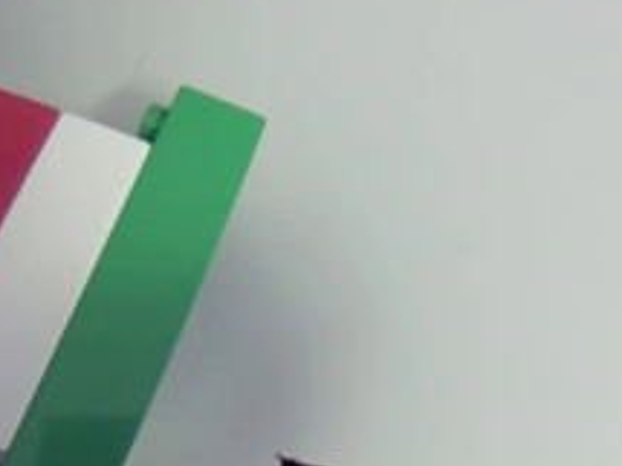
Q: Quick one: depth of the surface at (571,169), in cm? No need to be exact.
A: That's 20 centimetres.
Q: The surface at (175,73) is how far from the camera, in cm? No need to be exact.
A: Somewhere near 17 centimetres.
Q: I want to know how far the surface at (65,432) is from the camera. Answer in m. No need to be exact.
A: The depth is 0.09 metres.
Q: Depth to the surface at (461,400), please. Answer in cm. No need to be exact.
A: Roughly 16 centimetres from the viewpoint.
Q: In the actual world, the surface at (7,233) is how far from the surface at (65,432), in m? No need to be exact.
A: 0.03 metres
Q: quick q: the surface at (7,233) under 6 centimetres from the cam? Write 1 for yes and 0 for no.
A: 0
